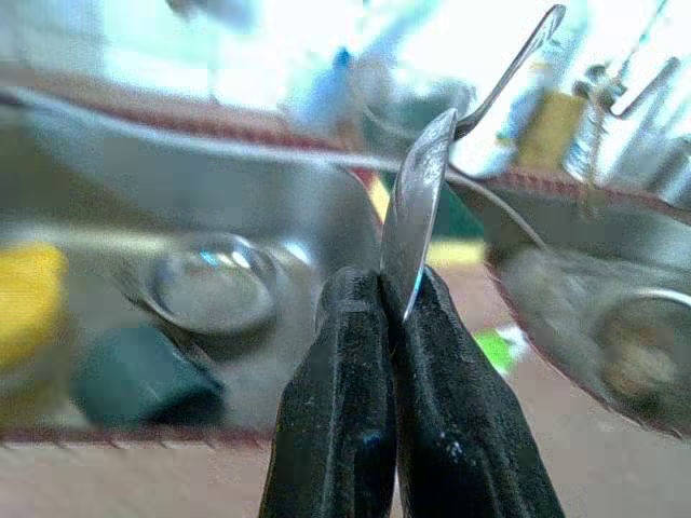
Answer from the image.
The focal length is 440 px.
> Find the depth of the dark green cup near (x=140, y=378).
310 mm
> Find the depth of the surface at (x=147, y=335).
344 mm
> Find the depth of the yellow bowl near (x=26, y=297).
351 mm
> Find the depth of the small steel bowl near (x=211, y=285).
470 mm
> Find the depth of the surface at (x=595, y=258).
587 mm
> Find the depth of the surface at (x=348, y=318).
72 mm
